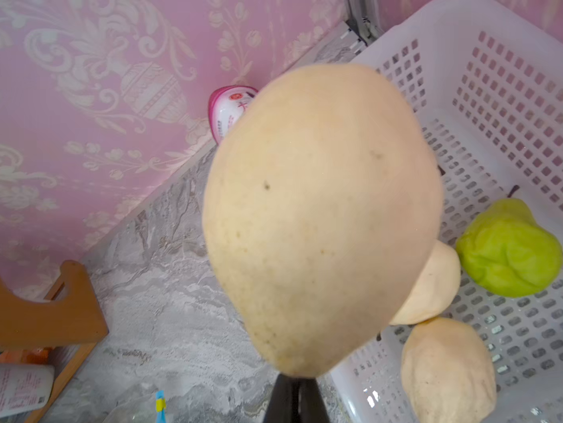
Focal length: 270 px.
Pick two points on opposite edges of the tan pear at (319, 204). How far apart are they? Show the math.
Real size ≈ 8.5 cm
Endpoints: (261, 90), (383, 329)
Apparent size = sqrt((383 - 261)^2 + (329 - 90)^2) = 268 px
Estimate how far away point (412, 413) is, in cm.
23.5
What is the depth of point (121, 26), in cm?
32.9
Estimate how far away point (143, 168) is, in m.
0.500
